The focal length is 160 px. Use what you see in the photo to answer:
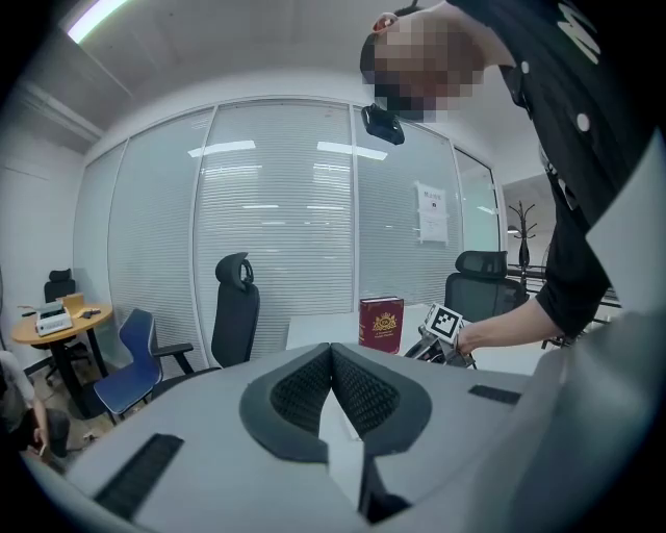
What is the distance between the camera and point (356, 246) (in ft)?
3.265

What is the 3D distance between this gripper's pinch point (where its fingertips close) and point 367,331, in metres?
0.445

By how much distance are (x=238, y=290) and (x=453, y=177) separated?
190.2cm

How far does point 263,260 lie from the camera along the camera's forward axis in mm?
910

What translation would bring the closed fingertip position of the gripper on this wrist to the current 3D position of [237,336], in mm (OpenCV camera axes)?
(-419, 253, 490)

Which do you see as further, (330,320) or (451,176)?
(451,176)

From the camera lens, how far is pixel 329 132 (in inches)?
36.18

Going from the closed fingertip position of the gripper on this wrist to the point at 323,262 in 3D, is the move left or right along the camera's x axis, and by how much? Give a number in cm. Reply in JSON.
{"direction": "left", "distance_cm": 5.9}

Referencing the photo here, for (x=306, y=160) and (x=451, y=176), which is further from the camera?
(x=451, y=176)

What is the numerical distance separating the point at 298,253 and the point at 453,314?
2.720ft

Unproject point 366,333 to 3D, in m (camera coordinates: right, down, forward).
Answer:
(0.121, 0.227, 0.507)

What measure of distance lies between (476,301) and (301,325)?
1.049 meters

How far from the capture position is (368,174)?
98.8 centimetres

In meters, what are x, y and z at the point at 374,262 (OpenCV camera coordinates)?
(0.288, -0.030, 1.038)

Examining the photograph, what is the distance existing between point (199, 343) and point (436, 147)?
253.6cm

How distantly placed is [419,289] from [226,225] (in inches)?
56.64

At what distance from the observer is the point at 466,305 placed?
2.629ft

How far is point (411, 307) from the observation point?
3.517 feet

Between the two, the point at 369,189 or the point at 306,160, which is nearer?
the point at 306,160

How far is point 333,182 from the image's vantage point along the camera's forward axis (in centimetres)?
95.1

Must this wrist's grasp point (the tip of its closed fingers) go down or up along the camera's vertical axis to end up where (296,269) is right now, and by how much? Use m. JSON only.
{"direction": "up", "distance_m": 0.043}

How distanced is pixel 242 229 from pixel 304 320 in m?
0.666

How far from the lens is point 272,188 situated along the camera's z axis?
2.908 ft

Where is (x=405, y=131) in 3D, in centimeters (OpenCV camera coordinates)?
(63.4, -116.5, 102.5)

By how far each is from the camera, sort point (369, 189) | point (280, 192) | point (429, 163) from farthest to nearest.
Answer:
1. point (429, 163)
2. point (369, 189)
3. point (280, 192)

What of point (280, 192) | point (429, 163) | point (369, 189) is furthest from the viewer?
point (429, 163)

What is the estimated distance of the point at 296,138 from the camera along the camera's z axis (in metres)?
0.883
